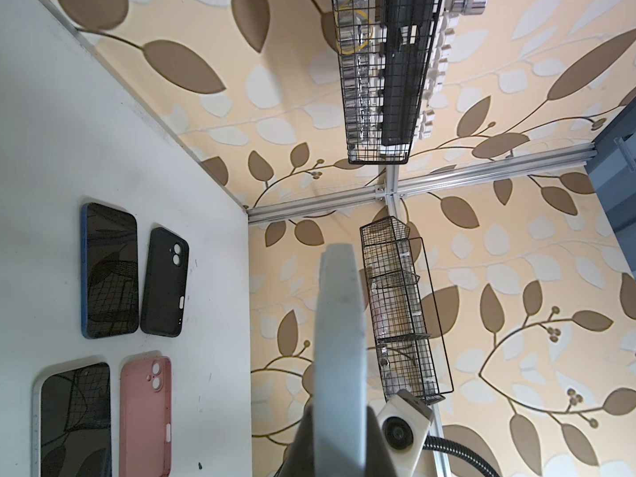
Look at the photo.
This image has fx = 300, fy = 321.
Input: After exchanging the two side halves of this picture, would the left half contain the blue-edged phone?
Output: No.
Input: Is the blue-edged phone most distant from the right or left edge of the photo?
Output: Right.
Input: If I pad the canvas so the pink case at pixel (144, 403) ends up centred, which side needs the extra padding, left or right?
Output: Left.
